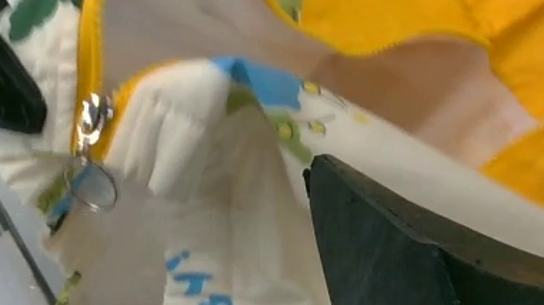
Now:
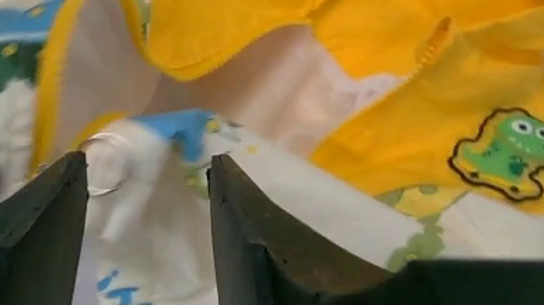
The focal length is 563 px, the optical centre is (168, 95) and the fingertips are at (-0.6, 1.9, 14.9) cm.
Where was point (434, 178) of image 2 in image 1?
out of view
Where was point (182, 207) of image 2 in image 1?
[270, 185]
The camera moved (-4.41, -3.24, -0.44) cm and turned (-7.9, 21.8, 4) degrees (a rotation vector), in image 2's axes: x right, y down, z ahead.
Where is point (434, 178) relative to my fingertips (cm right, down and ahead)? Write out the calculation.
Same point in image 1: out of view, so can't triangulate
Depth by eye ≈ 29.9 cm
Right of the camera ≈ 14.3 cm
Down from the camera ≈ 4.5 cm
Offset = (right, down, depth) - fingertips = (14.3, 4.5, 29.9) - (-0.6, 1.9, 14.9) = (14.9, 2.6, 15.0) cm
If I closed now, would that point be between the fingertips? no
